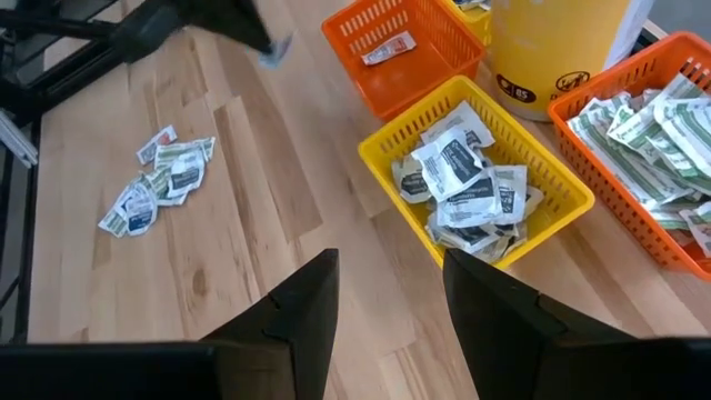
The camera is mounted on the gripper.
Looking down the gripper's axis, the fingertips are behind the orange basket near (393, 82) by 327 mm.
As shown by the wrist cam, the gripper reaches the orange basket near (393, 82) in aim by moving up.
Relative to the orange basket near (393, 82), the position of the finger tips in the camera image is lower.
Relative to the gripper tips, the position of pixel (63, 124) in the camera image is higher.
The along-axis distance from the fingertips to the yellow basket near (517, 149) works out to 192 mm.
